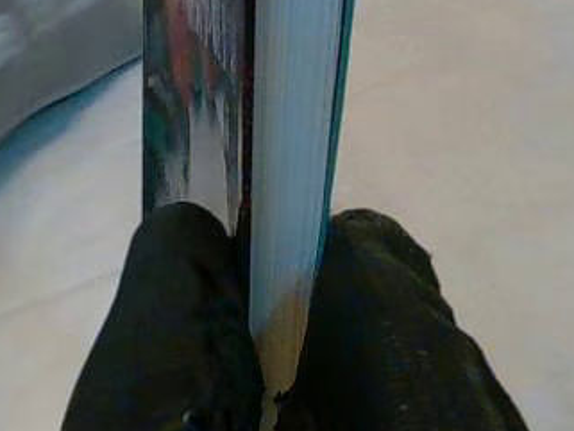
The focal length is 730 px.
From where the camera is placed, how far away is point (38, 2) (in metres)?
0.367

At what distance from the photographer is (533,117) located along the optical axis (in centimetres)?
37.8

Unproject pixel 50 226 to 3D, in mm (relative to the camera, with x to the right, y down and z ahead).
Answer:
(-121, 6, 361)

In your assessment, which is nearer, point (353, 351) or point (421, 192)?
point (353, 351)

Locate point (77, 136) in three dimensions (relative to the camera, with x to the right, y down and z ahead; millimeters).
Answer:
(-121, -45, 405)

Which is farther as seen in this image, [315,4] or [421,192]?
[421,192]

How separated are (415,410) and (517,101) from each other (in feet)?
1.150

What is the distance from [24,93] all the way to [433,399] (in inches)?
13.73

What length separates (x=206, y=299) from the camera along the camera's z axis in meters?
0.070

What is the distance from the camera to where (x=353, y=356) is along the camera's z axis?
6.8 centimetres

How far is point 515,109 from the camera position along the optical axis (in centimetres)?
38.3

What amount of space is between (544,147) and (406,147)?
64 millimetres

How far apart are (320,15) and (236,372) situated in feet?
0.110

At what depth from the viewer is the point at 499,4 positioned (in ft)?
1.473

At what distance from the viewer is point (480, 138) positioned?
0.372m

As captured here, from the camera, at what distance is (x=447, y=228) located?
0.334 m

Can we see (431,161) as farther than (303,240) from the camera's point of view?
Yes

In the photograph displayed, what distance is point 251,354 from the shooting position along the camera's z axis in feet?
0.230

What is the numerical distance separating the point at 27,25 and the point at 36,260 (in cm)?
12.2

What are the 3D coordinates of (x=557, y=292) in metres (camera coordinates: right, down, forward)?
(0.107, 0.030, 0.306)
